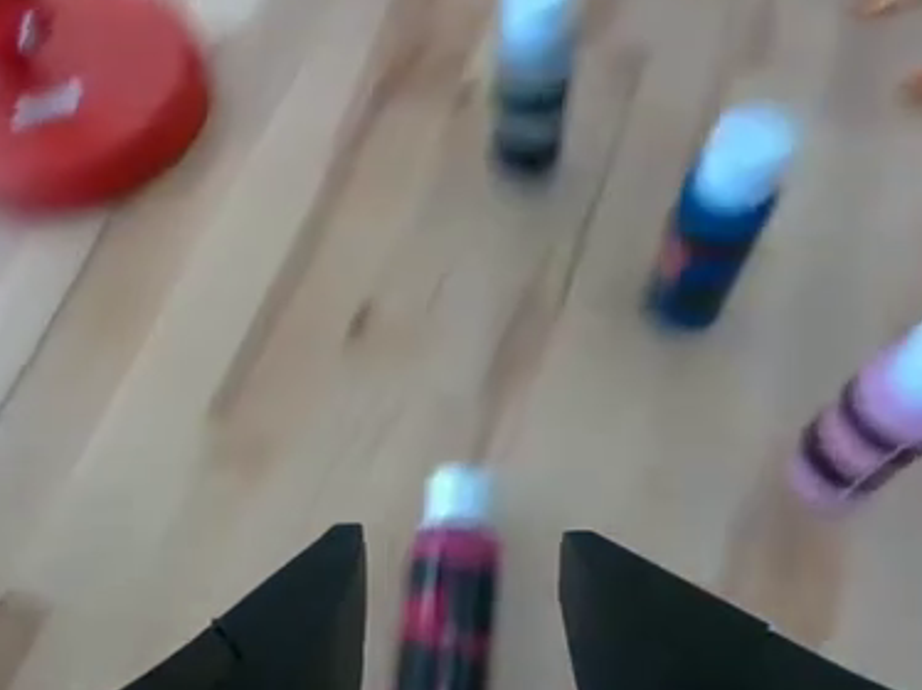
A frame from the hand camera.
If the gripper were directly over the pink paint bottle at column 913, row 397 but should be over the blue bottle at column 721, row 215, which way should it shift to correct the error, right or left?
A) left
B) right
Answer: A)
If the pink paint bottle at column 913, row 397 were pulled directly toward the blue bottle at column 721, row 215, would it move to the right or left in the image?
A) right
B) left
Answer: B)
